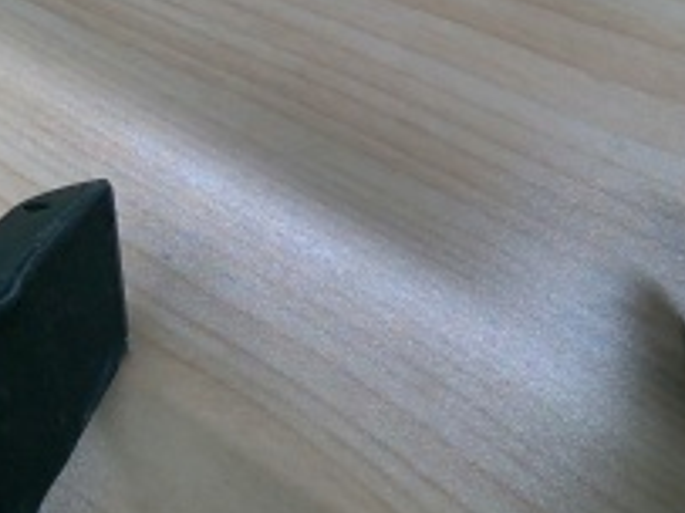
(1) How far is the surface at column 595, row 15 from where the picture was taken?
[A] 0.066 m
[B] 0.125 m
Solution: B
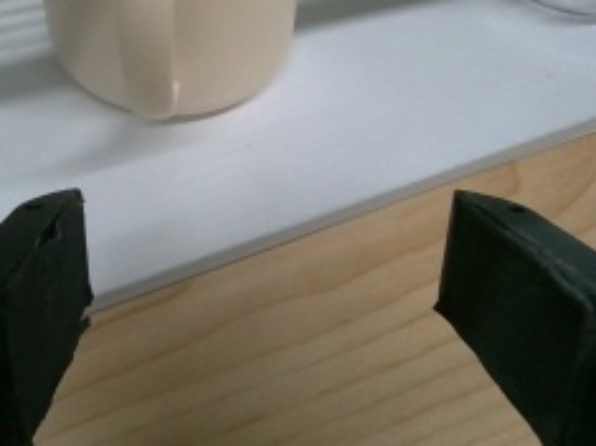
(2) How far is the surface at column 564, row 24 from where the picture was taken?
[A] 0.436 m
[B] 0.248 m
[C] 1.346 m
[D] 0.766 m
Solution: B
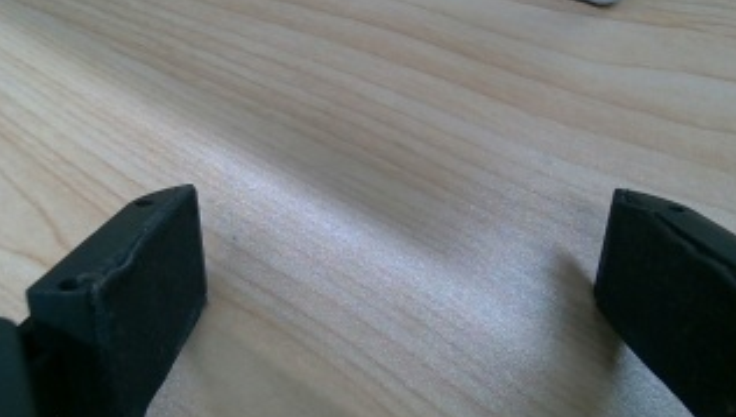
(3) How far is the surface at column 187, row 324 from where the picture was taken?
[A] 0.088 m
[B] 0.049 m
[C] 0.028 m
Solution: A
